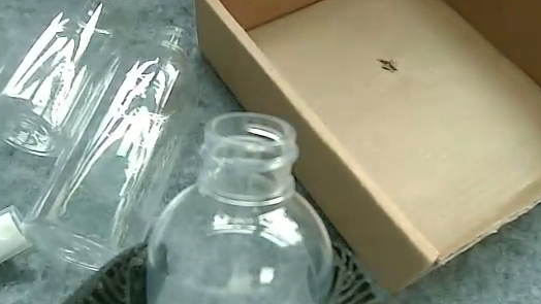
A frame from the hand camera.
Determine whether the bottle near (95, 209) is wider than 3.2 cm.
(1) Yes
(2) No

1

